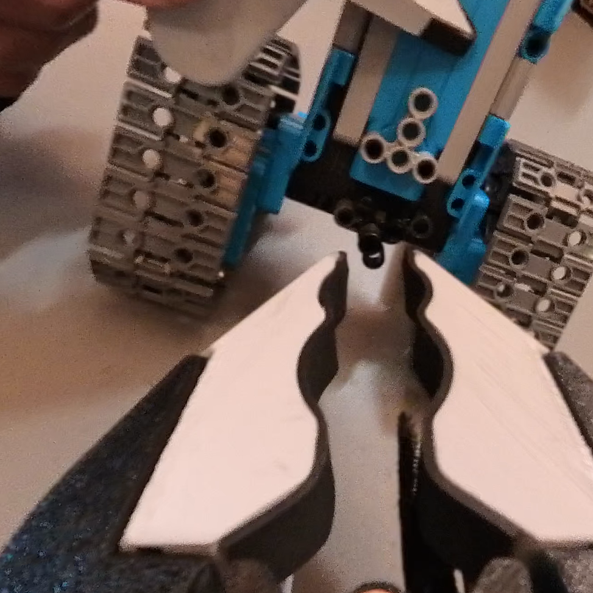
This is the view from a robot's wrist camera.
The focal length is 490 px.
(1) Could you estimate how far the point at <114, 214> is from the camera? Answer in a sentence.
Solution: The estimated depth of the point at <114, 214> from the camera is 15.5 centimeters.
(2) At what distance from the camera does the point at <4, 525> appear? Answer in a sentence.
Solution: The camera is separated from the point at <4, 525> by 15.6 centimeters.
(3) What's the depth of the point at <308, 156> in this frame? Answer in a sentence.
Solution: Seen from the camera, the point at <308, 156> lies at a depth of 15.1 centimeters.
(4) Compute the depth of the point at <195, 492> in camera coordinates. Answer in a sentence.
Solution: By my estimate, the point at <195, 492> is 7.2 centimeters from the camera.
